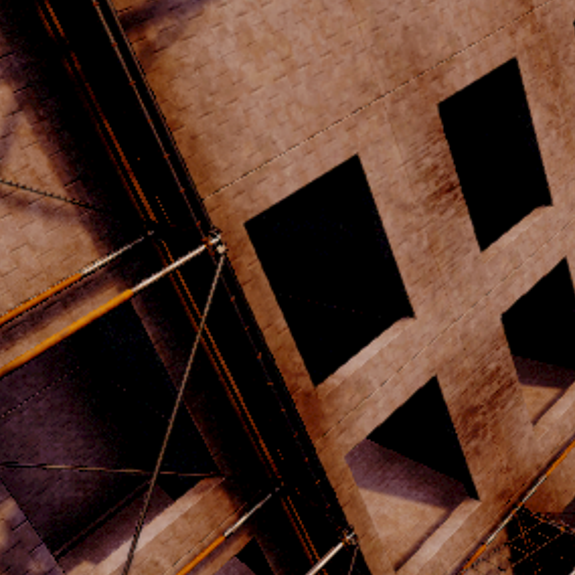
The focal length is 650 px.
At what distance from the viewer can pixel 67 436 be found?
1563cm

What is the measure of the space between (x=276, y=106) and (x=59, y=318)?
3.90 metres

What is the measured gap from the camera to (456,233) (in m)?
10.9

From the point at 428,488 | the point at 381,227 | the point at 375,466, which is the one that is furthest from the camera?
the point at 375,466

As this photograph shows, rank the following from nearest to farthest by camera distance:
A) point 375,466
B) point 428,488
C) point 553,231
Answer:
1. point 553,231
2. point 428,488
3. point 375,466

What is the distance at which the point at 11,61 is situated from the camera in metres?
6.59

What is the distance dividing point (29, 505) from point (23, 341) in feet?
32.8

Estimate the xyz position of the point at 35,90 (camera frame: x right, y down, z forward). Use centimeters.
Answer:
(-271, -212, 677)

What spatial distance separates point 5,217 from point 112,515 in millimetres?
11710

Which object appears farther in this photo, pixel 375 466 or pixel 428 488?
pixel 375 466

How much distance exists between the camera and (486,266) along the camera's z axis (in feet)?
37.5

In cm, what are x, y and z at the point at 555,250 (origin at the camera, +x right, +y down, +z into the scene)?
(510, -74, 1255)

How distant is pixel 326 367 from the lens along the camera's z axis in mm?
15086

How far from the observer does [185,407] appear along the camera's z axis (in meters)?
8.37

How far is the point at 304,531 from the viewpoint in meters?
9.72

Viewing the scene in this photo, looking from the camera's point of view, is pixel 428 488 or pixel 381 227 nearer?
pixel 381 227

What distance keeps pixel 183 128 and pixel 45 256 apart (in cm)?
225

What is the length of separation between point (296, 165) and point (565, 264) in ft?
22.3

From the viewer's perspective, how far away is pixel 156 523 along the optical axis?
8472 millimetres

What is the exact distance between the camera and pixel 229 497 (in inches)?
349

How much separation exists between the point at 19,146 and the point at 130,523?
11.8m

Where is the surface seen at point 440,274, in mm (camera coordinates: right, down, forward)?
(2496, -234, 10768)
